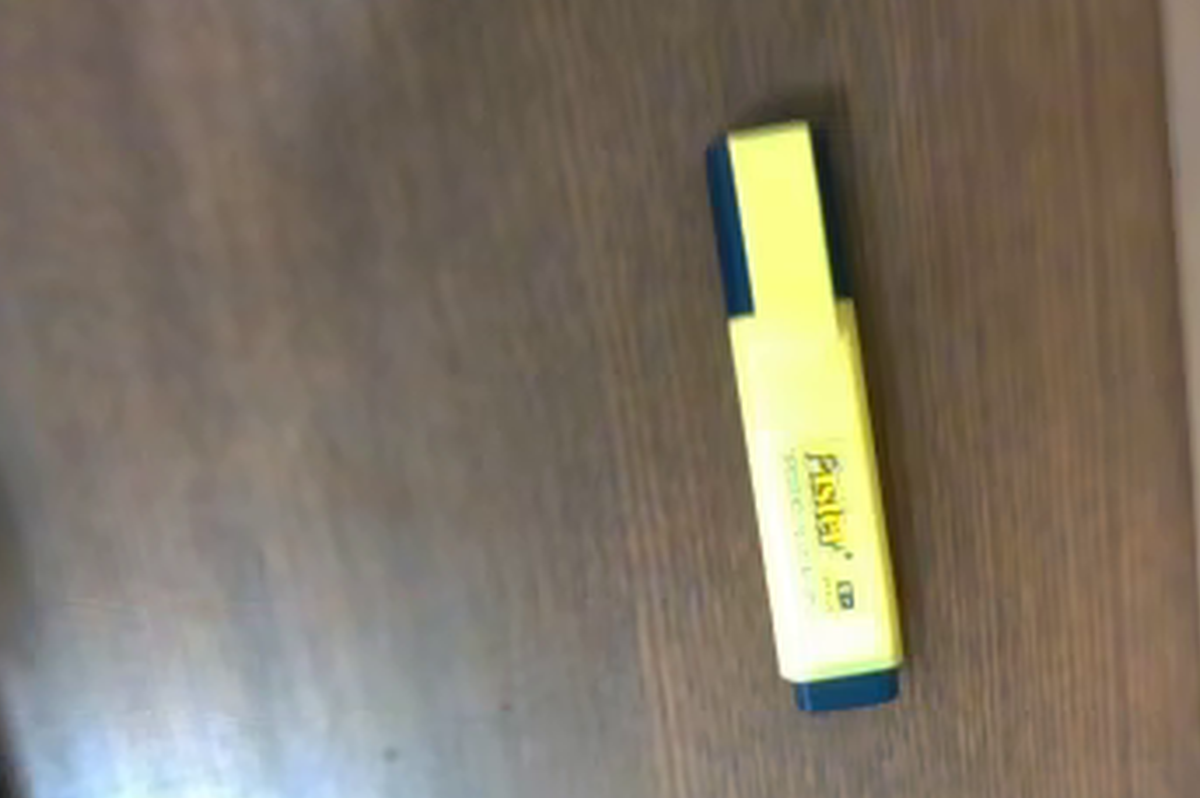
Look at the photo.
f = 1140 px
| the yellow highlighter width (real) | 23mm |
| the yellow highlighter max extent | 116mm |
